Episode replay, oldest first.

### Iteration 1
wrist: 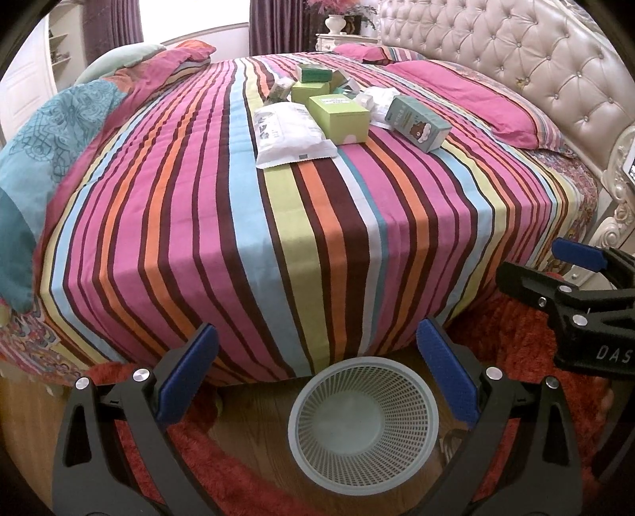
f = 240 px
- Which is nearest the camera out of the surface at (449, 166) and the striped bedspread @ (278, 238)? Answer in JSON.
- {"estimate": "striped bedspread @ (278, 238)"}
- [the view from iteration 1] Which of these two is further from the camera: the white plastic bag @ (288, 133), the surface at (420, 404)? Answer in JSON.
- {"estimate": "surface at (420, 404)"}

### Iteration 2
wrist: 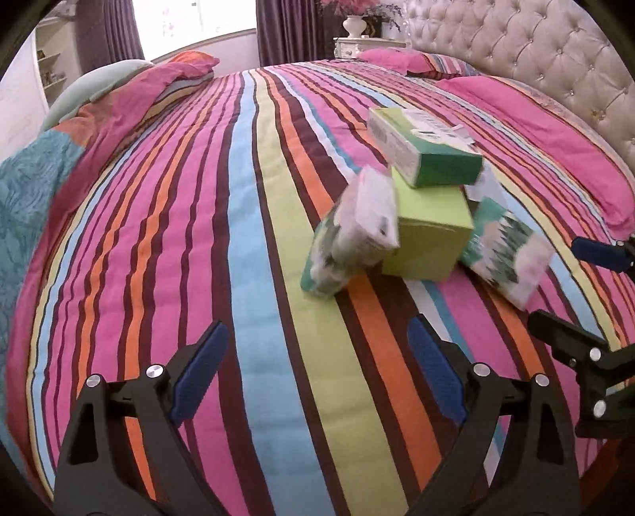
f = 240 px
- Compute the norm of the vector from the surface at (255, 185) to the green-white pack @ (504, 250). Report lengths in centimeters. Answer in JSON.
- {"estimate_cm": 22.2}
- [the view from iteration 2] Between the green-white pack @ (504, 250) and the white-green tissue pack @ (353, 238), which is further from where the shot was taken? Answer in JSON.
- {"estimate": "green-white pack"}
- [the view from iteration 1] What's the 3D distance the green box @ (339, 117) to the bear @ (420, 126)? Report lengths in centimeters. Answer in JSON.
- {"estimate_cm": 11.4}

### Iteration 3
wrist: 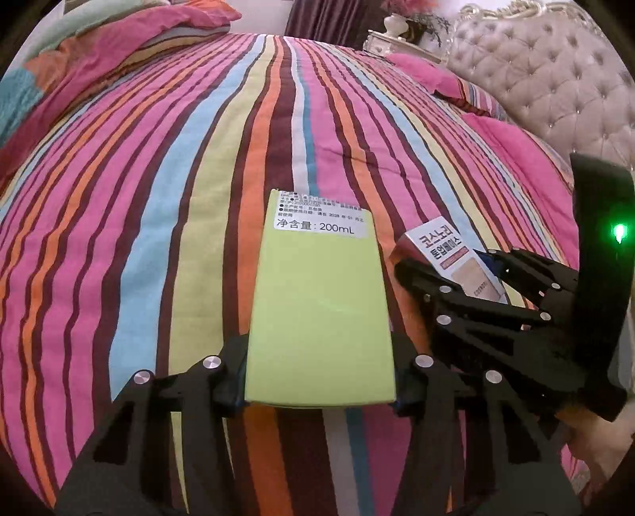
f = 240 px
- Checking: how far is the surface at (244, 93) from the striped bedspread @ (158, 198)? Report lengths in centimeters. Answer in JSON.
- {"estimate_cm": 21.2}
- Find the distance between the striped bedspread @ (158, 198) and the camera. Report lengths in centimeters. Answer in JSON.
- {"estimate_cm": 14.7}
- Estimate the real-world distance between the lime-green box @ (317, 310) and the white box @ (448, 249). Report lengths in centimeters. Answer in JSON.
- {"estimate_cm": 11.6}
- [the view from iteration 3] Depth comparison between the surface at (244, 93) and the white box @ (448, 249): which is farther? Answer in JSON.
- {"estimate": "surface at (244, 93)"}
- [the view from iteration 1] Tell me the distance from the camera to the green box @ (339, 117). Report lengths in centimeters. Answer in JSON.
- {"estimate_cm": 25.8}
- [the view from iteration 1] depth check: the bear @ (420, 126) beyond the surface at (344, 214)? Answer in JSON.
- {"estimate": true}
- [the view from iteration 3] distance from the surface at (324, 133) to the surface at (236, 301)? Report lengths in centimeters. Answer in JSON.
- {"estimate_cm": 19.6}
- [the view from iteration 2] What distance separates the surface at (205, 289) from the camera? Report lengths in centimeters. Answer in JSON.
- {"estimate_cm": 16.0}
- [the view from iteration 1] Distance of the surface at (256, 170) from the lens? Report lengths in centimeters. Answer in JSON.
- {"estimate_cm": 24.7}
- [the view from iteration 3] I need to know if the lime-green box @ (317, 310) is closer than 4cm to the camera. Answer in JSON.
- {"estimate": false}
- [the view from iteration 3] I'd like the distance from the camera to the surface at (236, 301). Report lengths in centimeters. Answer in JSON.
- {"estimate_cm": 12.6}
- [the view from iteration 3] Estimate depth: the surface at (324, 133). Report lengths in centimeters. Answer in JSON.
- {"estimate_cm": 23.5}
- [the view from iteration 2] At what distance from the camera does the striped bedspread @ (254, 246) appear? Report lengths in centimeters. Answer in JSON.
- {"estimate_cm": 18.2}
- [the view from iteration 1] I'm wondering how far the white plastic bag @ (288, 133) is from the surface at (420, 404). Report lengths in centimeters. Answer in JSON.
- {"estimate_cm": 46.4}
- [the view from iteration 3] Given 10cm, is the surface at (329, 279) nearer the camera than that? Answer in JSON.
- {"estimate": true}
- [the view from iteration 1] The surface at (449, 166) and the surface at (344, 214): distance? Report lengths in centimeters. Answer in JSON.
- {"estimate_cm": 18.2}
